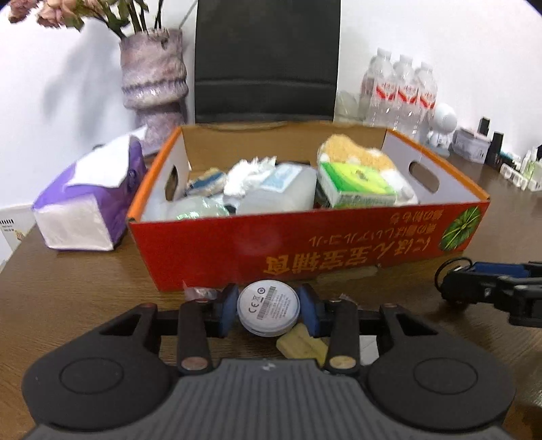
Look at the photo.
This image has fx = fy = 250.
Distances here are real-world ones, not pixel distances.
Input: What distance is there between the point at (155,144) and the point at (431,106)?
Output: About 0.634 m apart.
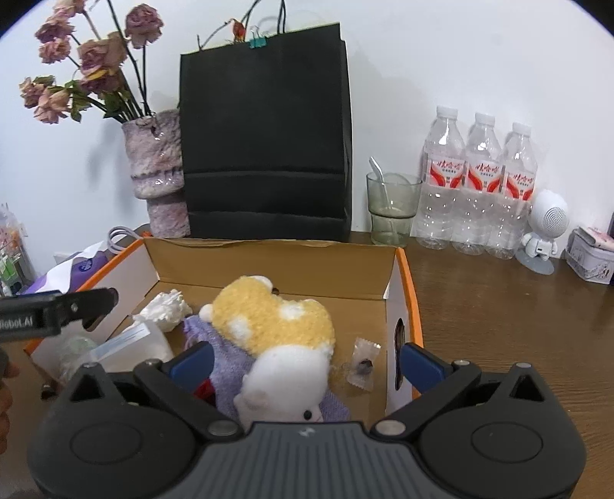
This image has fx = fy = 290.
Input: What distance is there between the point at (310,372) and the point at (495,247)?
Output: About 0.400 m apart.
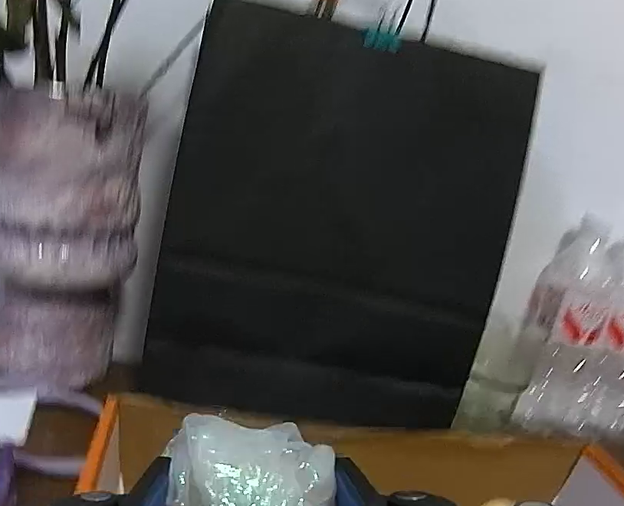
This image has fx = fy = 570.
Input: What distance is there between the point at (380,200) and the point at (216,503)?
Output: About 0.319 m apart.
